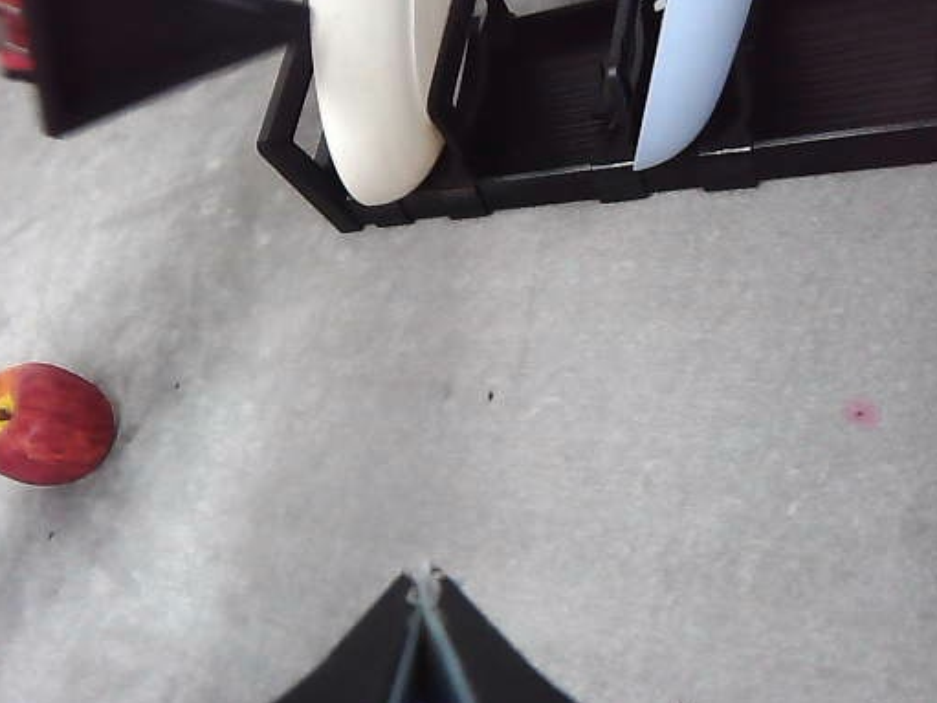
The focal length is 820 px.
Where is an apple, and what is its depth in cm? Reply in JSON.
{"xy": [44, 424], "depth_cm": 47.2}
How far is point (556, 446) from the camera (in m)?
0.377
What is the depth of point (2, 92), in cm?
75.2
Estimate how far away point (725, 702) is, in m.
0.309
